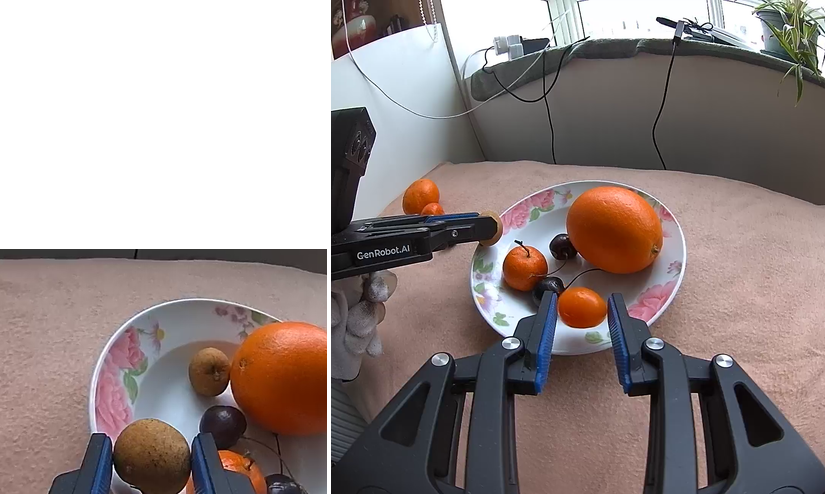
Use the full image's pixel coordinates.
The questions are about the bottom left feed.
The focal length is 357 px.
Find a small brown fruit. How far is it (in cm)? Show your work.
Position in the image: (208, 372)
Endpoints: (205, 397), (211, 347)
Apparent span = √((211 - 205)² + (397 - 347)²) = 50 px
Actual span ≈ 2.9 cm
Depth = focal length · actual span / apparent span = 357 · 2.9 / 50 = 20.7 cm
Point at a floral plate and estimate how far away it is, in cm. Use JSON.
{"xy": [113, 374], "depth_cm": 17.3}
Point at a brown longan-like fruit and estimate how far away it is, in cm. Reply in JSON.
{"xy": [152, 457], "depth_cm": 11.3}
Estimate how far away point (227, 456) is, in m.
0.150
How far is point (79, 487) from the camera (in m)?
0.089
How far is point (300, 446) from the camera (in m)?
0.197
